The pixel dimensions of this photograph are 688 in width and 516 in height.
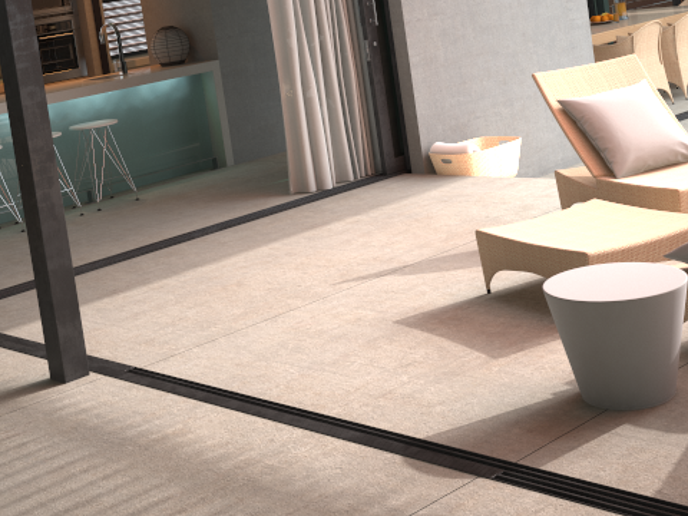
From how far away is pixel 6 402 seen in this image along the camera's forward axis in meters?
5.21

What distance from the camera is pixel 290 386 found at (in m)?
5.02

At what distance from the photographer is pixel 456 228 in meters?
7.31

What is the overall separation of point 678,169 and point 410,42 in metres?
2.76

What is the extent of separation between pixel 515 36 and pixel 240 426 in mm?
5877

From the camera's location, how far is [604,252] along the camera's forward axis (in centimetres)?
526

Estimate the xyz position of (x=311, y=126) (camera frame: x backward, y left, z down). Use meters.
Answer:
(-8.85, 0.22, -0.91)

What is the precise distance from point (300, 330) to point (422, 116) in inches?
144

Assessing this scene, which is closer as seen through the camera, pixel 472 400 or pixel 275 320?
pixel 472 400

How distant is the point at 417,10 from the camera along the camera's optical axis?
8.98 meters

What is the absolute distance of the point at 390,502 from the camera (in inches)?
152

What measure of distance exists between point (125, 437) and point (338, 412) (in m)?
0.77

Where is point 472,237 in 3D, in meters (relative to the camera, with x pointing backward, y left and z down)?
(-7.05, -0.70, -0.12)

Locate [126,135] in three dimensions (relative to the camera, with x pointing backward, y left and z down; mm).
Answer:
(-10093, 1745, -974)

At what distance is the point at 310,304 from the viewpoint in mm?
6135

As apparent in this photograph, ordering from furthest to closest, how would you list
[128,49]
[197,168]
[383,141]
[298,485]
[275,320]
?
[128,49], [197,168], [383,141], [275,320], [298,485]

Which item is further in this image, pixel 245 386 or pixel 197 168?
pixel 197 168

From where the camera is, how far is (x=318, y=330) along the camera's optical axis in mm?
5705

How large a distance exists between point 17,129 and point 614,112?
3259 mm

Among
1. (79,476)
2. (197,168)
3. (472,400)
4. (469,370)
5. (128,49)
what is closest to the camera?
(79,476)

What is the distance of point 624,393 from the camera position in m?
4.34

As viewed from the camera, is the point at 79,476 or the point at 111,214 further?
the point at 111,214

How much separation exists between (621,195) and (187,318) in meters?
2.27
